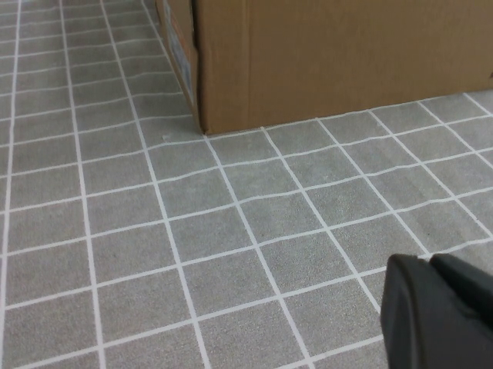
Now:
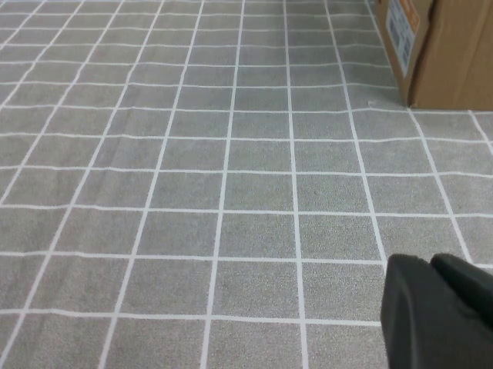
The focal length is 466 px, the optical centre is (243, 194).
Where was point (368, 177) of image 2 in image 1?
[171, 223]
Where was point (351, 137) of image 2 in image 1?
[150, 179]
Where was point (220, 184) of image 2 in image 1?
[1, 274]
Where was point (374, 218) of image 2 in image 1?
[181, 269]
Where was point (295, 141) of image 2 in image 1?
[88, 198]
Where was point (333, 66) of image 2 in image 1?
[123, 101]
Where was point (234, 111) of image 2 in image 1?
[12, 175]
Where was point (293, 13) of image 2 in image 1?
[75, 46]
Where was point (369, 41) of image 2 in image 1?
[158, 68]
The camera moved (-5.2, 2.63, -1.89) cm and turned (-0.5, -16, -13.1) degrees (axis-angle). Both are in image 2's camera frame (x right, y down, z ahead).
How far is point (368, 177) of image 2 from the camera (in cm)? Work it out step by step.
Same point in image 1: (171, 223)
Lens distortion: small
Without the rotation = (171, 223) rotated by (0.5, 16, 13.1) degrees = (297, 217)
Shift in x = 297 - 368 = -71 px
Pixels from centre = 297 - 243 = 54 px
Depth = (focal length * move right - pixels from centre * move ahead) / shift = (466 * (-5.2) - 54 * (-1.89)) / (-71) = (-2423.2 - (-102.06)) / (-71) = -2321.14 / (-71) = 32.7 cm
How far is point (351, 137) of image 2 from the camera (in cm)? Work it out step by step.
Same point in image 1: (150, 179)
Lens distortion: small
Without the rotation = (150, 179) rotated by (0.5, 16, 13.1) degrees = (286, 170)
Shift in x = 286 - 351 = -65 px
Pixels from centre = 286 - 243 = 43 px
Depth = (focal length * move right - pixels from centre * move ahead) / shift = (466 * (-5.2) - 43 * (-1.89)) / (-65) = (-2423.2 - (-81.27)) / (-65) = -2341.93 / (-65) = 36.0 cm
